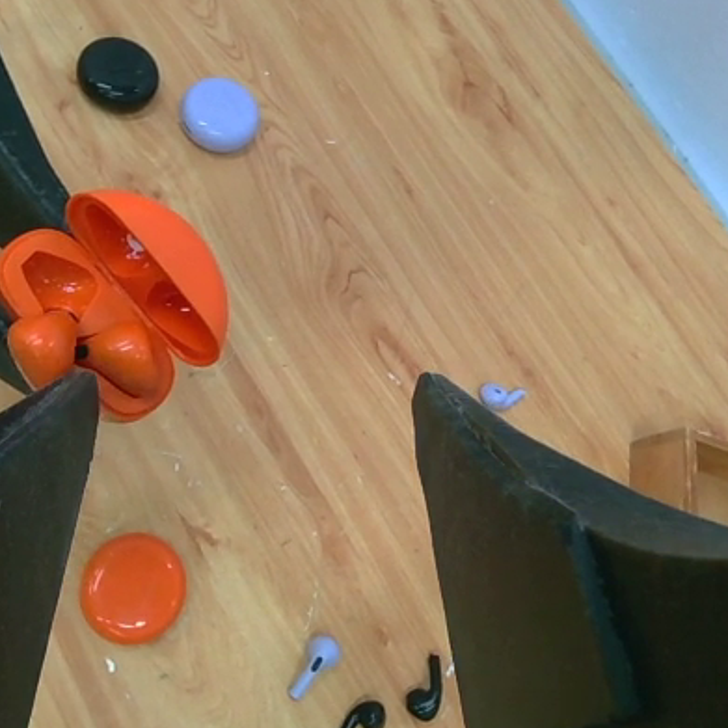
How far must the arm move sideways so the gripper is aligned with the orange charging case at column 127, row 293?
Roughly 1.1 inches to the left for the orange charging case.
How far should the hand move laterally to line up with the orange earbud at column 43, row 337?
1.7 inches to the left, roughly.
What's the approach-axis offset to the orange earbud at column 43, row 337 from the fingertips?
Close to 0.3 inches.
